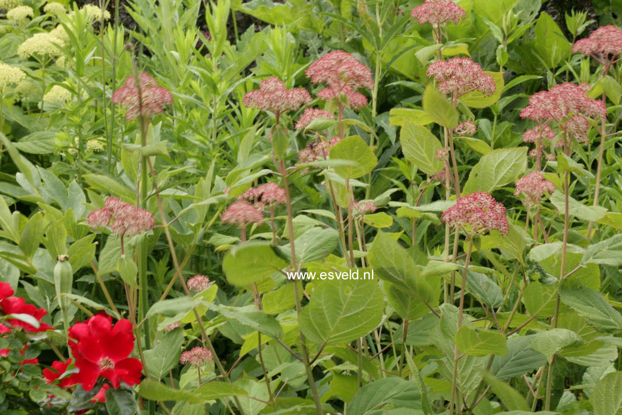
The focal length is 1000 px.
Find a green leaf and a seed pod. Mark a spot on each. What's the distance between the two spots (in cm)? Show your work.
Green leaf: pixel (342, 311), depth ≈ 117.1 cm
Seed pod: pixel (62, 280), depth ≈ 126.0 cm
Gap in the image plane ≈ 35.1 cm
Depth gap = 126.0 - 117.1 = 8.9 cm
Straight-line distance = √(gap in the image plane² + depth gap²) = √(35.1² + 8.9²) = 36.2 cm
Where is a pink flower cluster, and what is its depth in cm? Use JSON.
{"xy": [565, 108], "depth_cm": 127.7}
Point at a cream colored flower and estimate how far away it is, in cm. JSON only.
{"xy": [40, 46], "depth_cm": 215.3}
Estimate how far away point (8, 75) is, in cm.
201.3
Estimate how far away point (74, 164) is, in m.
1.952
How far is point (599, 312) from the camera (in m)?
1.250
